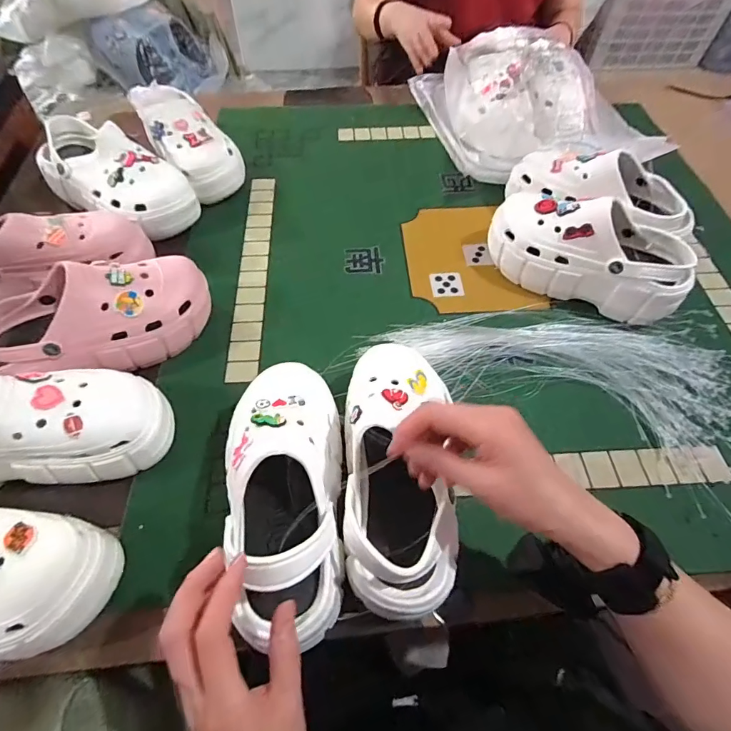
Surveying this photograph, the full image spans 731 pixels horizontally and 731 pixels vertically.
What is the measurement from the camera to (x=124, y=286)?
47.3 centimetres

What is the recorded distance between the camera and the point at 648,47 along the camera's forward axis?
6.822 feet

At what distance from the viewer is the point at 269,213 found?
683 millimetres

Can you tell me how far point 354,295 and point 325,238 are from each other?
0.123 m

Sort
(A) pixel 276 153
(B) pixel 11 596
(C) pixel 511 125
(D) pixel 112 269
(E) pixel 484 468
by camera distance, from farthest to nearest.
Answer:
(A) pixel 276 153 > (C) pixel 511 125 > (D) pixel 112 269 > (B) pixel 11 596 > (E) pixel 484 468

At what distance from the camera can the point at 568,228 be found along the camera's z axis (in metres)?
0.524

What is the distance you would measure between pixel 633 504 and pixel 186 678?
0.429 meters

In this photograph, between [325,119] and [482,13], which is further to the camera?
[482,13]

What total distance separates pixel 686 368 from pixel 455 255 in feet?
1.071

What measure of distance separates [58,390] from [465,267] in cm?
51.8

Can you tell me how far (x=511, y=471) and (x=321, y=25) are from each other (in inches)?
108.79

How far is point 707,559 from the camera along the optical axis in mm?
413

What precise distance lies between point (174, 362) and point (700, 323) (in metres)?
0.680

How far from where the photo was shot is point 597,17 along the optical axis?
1953mm

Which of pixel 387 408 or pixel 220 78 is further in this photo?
pixel 220 78

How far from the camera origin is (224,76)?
1.097 meters

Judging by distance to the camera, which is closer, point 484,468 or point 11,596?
point 484,468

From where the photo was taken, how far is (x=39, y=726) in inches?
14.51

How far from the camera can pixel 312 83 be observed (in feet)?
7.083

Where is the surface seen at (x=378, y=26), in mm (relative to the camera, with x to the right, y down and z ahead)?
(27, -701, 880)

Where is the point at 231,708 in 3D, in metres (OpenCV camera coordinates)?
(-0.075, 0.192, 0.238)

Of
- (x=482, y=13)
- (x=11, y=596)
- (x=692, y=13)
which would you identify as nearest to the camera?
(x=11, y=596)

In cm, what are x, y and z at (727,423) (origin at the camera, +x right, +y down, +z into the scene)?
(40.6, 6.5, 47.8)
